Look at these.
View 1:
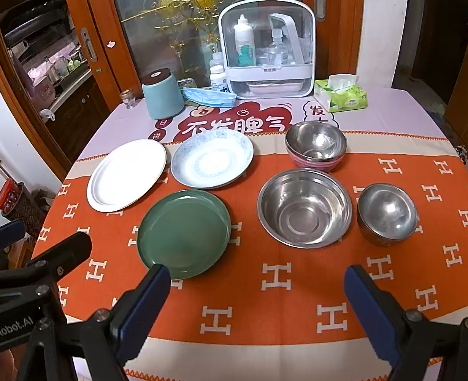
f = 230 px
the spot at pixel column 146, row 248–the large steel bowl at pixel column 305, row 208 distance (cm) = 29.7
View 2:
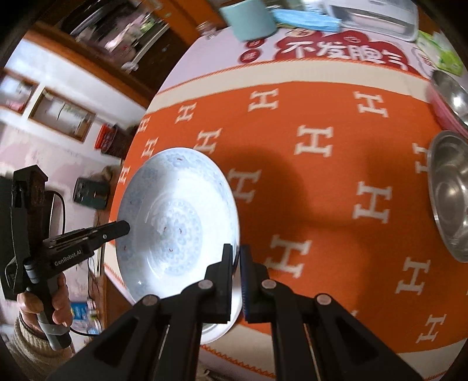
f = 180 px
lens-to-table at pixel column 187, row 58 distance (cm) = 43.6
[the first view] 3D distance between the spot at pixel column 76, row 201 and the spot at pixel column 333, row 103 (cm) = 73.7
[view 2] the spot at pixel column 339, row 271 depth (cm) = 16.4
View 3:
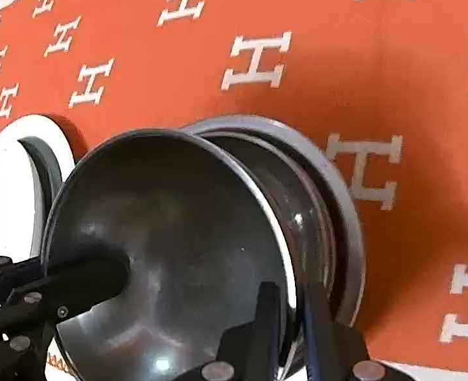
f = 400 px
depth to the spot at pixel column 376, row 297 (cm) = 20.4
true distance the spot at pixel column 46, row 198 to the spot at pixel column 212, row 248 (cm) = 22.0
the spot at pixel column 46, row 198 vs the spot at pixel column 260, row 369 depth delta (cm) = 22.7
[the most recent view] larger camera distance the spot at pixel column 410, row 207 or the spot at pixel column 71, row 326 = spot at pixel column 410, row 207
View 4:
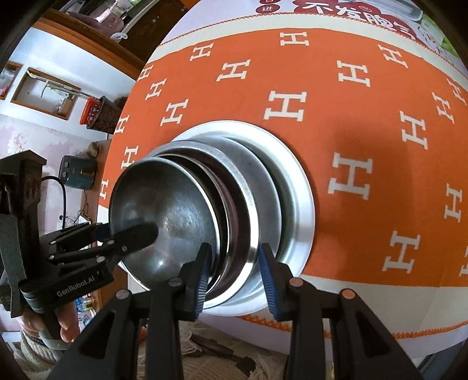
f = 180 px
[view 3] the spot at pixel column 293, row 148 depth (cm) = 19.1
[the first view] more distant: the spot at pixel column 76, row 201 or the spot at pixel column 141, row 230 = spot at pixel column 76, row 201
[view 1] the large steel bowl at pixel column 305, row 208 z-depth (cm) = 39.7
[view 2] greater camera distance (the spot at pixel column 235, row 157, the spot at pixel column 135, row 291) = spot at pixel column 235, row 157
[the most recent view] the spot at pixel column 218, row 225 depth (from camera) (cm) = 10.9
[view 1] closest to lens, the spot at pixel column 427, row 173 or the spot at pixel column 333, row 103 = spot at pixel column 427, row 173
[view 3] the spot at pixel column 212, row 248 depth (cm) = 15.1
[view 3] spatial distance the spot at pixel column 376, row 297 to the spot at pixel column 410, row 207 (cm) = 5.4
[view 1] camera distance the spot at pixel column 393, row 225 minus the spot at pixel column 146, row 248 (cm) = -8.2
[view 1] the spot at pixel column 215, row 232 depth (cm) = 39.3
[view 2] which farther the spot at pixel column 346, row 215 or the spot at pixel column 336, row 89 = spot at pixel column 336, row 89
